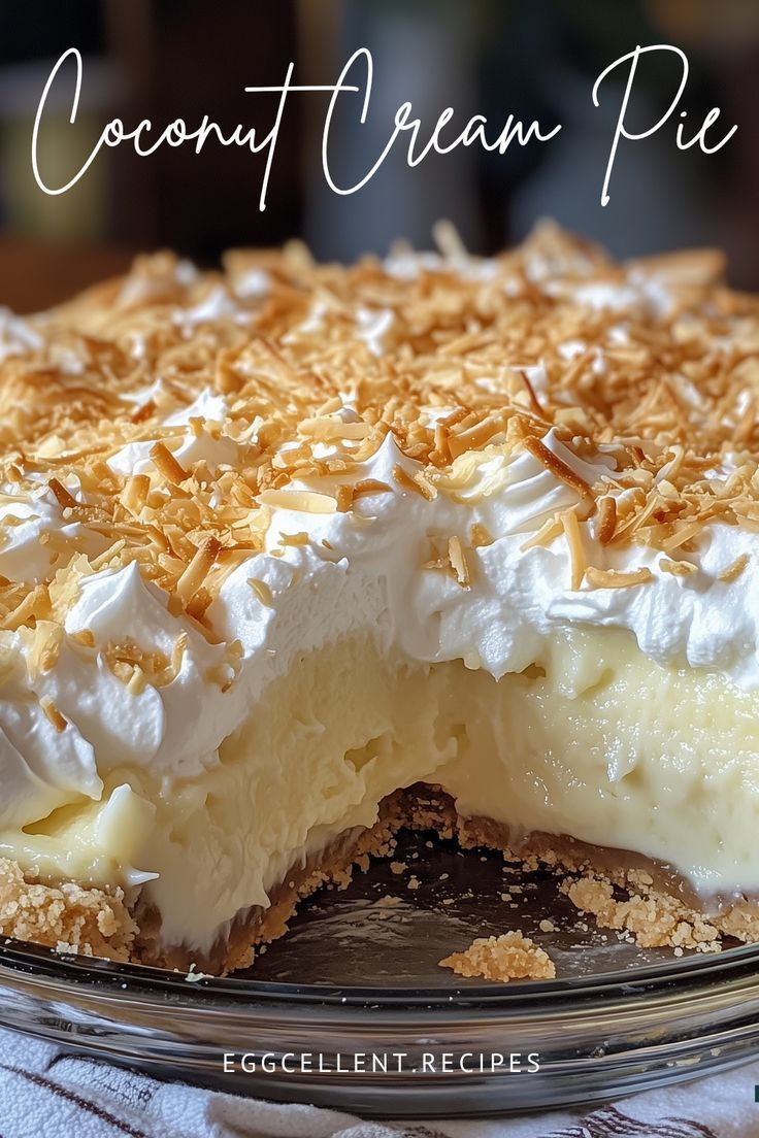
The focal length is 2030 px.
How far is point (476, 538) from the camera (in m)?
0.382
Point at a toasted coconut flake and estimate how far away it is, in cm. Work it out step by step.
Position in the image: (573, 546)
Edge pixels: (568, 510), (580, 587)
Size in the image = √((580 − 568)² + (587 − 510)²) = 78 px
Physical size ≈ 1.4 cm
Depth = focal length × physical size ÷ size in the image = 2030 × 1.4 ÷ 78 = 36.4 cm
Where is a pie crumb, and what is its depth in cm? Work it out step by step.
Position in the image: (644, 916)
Edge pixels: (560, 887), (721, 943)
Size in the image = √((721 − 560)² + (943 − 887)²) = 170 px
Physical size ≈ 3.2 cm
Depth = focal length × physical size ÷ size in the image = 2030 × 3.2 ÷ 170 = 38.2 cm
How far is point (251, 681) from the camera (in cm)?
36.0
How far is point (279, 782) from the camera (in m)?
0.374
